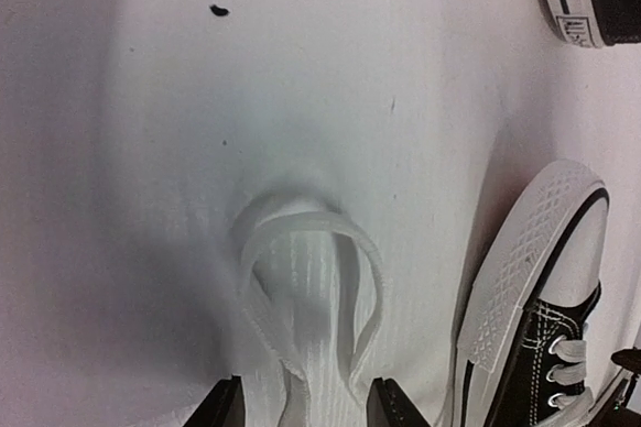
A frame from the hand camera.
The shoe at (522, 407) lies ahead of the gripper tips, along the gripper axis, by 1.7 cm.
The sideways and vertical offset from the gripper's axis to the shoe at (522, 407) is 9.3 cm to the right and 5.1 cm down.
